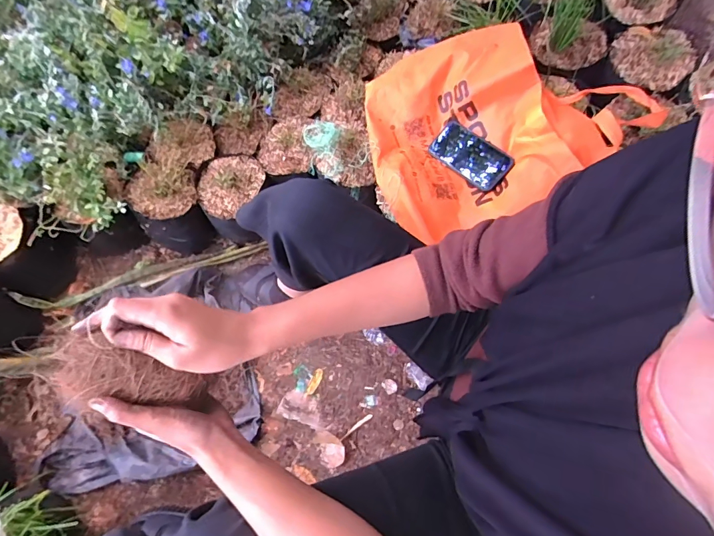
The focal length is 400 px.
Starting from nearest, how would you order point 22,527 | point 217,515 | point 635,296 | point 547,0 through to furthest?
1. point 635,296
2. point 217,515
3. point 22,527
4. point 547,0

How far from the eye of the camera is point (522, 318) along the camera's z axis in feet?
1.050

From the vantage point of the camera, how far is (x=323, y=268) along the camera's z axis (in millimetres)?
502

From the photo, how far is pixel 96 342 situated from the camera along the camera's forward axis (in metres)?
0.337

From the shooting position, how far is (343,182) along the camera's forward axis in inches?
32.20

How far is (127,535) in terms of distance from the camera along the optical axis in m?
0.452

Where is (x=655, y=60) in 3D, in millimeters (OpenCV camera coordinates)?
(568, -393, 769)

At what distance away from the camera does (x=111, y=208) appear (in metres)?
0.760

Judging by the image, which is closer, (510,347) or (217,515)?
(510,347)

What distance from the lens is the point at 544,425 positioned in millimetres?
266

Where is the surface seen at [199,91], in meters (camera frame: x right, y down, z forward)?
(-0.329, -0.369, 0.847)

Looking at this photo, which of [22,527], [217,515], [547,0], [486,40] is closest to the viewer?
[217,515]

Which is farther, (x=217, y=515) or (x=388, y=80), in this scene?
(x=388, y=80)

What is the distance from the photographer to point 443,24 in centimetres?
87.7

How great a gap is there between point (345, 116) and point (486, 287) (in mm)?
642

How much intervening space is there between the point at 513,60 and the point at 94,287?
0.975m

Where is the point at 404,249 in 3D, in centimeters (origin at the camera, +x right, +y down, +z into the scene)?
(5.9, -2.3, 50.6)

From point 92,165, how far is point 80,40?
0.294 m

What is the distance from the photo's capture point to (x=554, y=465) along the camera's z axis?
251mm

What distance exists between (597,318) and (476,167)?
54.4cm

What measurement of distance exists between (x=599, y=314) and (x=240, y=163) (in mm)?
780

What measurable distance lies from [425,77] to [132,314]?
67.8 cm

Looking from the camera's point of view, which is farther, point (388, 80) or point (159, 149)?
point (159, 149)
